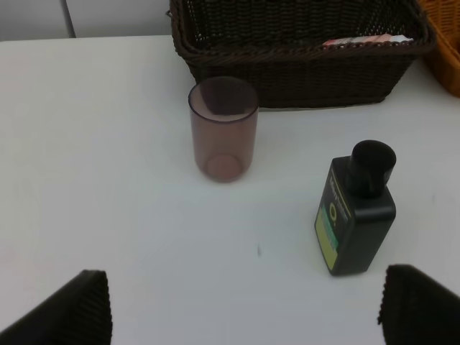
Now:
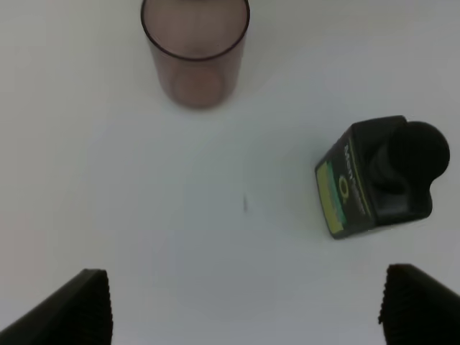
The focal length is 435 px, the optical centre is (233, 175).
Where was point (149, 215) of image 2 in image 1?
[178, 253]
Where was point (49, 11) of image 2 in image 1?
[117, 122]
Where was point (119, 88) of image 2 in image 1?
[162, 168]
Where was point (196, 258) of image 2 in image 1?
[216, 286]
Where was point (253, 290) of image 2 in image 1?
[264, 313]
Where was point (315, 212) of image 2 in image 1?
[316, 255]
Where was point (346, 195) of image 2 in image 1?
[335, 217]
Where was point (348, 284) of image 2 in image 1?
[348, 313]
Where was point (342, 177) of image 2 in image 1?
[331, 204]
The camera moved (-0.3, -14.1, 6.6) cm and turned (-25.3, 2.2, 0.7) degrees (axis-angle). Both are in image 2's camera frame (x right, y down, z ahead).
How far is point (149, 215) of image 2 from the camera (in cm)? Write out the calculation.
Same point in image 1: (178, 253)
Lens distortion: small
Without the rotation = (178, 253) rotated by (25.3, -2.2, -0.7) degrees = (159, 58)
Shift in y = 58 - 215 = -157 px
Pixels from centre = 58 - 175 = -117 px
Depth = (focal length · move down - pixels from centre · move ahead) / shift = (435 · (-14.1) - (-117) · 6.6) / (-157) = (-6133.5 - (-772.2)) / (-157) = -5361.3 / (-157) = 34.1 cm
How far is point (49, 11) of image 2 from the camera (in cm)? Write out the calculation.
Same point in image 1: (117, 122)
Lens distortion: small
Without the rotation = (117, 122) rotated by (25.3, -2.2, -0.7) degrees = (75, -100)
Shift in y = -100 - 11 = -111 px
Pixels from centre = -100 - 175 = -275 px
Depth = (focal length · move down - pixels from centre · move ahead) / shift = (435 · (-14.1) - (-275) · 6.6) / (-111) = (-6133.5 - (-1815)) / (-111) = -4318.5 / (-111) = 38.9 cm
